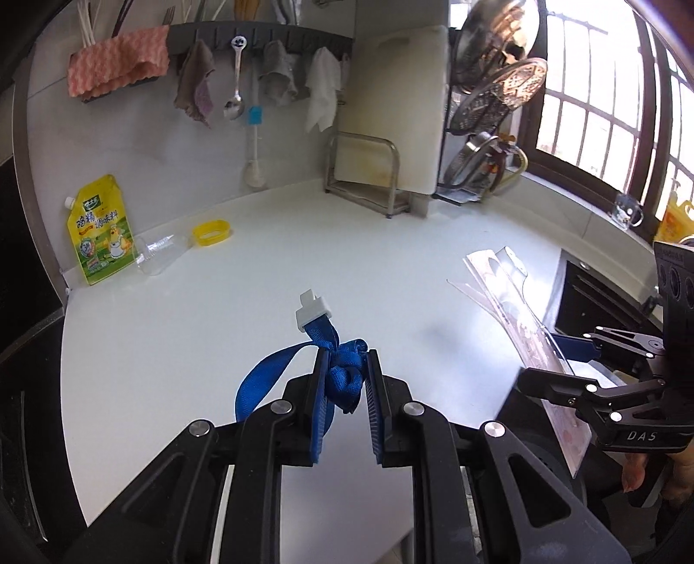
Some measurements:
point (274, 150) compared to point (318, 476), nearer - point (318, 476)
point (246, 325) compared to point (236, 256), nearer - point (246, 325)
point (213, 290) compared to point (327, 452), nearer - point (327, 452)
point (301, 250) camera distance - 435 millimeters
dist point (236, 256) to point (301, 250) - 110 millimeters
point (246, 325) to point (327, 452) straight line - 174 millimeters
